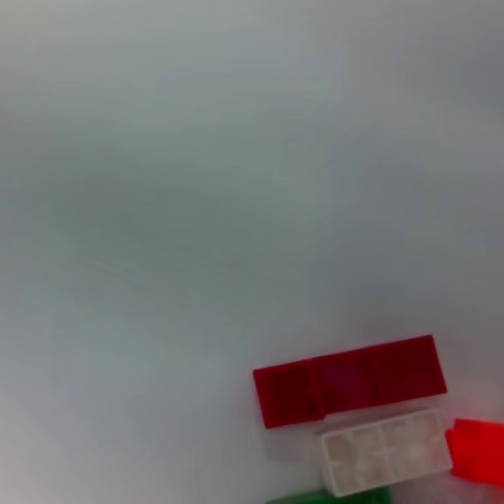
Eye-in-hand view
1. In the real world, how long is the red block located at <348, 380>, in meters?
My estimate is 0.050 meters.
2. Please work out how wide the red block located at <348, 380> is. Use meters.
0.016 meters
